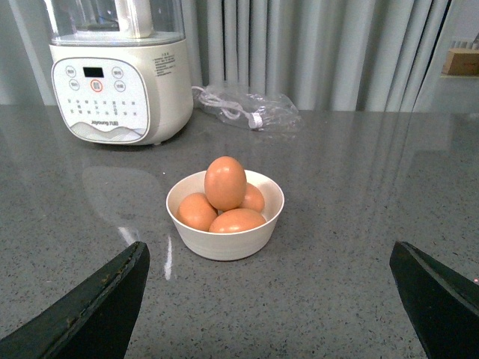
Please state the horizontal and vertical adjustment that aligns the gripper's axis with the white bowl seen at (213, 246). left: 3.2 cm; down: 11.5 cm
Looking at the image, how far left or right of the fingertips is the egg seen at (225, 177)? left: 2.2 cm
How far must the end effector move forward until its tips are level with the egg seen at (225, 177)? 17.1 cm
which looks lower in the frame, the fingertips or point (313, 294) point (313, 294)
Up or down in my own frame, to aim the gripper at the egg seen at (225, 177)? down
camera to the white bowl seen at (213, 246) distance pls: 27.0 cm
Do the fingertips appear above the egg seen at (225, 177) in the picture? no
